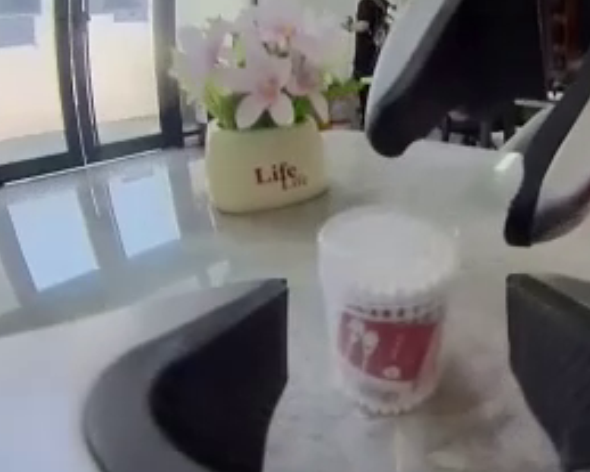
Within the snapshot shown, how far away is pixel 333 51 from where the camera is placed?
236 millimetres

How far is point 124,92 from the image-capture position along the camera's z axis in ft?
7.942

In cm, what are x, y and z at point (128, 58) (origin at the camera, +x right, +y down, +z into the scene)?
(-130.6, -122.5, 231.6)

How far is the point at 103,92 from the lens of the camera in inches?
91.62

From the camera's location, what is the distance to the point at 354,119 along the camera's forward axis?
9.511ft

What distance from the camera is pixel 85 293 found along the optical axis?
224mm

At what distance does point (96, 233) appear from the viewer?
0.945ft

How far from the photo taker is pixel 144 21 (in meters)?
2.245

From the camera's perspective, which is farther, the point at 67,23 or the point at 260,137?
the point at 67,23

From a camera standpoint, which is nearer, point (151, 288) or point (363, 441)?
point (363, 441)

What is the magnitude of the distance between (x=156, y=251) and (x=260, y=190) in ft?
0.297

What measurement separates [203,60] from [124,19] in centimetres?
265.6

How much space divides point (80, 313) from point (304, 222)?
166 millimetres

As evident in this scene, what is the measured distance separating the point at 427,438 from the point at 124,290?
0.188 metres

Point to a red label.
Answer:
(383, 345)

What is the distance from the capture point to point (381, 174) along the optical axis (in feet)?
1.183

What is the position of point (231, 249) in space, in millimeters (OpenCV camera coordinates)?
(-46, 11, 263)
